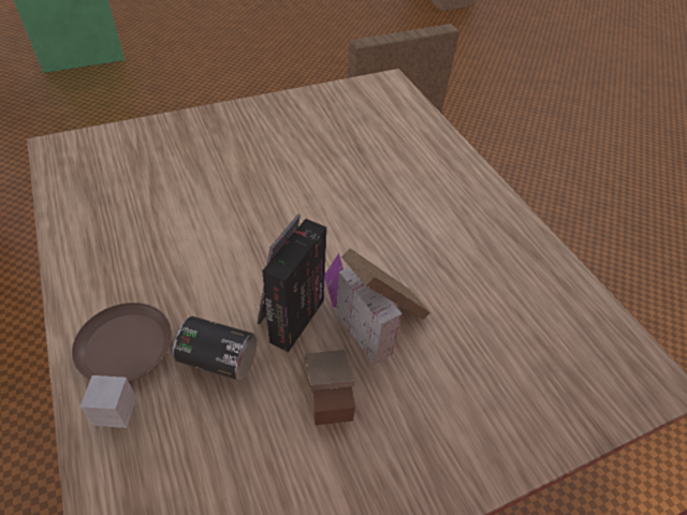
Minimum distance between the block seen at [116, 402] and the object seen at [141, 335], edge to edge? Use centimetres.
1

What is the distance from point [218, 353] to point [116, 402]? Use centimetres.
15

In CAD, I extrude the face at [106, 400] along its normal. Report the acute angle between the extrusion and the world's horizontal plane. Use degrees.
90

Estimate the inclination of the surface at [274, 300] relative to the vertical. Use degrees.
0

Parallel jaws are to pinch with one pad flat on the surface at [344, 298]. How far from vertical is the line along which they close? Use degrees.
90

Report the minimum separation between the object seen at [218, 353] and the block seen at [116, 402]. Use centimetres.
7

